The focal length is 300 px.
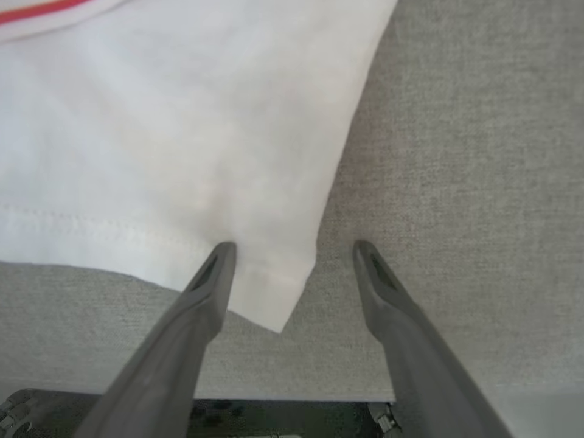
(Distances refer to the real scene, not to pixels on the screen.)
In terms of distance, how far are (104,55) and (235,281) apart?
0.080m

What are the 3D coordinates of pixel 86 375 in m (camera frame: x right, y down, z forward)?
(-0.088, 0.067, 0.129)

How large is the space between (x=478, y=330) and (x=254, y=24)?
0.119 meters

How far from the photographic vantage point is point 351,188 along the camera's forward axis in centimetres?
9.0

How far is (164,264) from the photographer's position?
0.107 meters

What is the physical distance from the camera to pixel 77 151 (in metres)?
0.096

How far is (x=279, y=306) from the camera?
10.5 centimetres

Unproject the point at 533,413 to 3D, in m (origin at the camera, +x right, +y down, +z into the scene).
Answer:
(0.098, 0.080, 0.113)

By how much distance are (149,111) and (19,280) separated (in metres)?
0.087

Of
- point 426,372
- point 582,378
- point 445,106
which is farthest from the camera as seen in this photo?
point 582,378

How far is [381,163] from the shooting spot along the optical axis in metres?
0.087

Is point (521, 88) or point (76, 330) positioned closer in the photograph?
point (521, 88)

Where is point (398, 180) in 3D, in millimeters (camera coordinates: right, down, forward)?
(32, -12, 88)

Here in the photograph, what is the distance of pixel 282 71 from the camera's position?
0.267ft

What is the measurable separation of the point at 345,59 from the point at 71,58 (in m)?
0.081

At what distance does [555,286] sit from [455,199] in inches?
1.83

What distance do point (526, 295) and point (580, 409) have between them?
6.8cm

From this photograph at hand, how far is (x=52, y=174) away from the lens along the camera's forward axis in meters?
0.099

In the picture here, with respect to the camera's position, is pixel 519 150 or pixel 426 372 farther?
pixel 519 150

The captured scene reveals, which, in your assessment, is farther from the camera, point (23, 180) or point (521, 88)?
point (23, 180)

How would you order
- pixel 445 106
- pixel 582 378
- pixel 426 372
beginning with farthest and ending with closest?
pixel 582 378, pixel 445 106, pixel 426 372

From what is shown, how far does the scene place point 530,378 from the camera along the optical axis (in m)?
0.106

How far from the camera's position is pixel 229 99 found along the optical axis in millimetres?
88
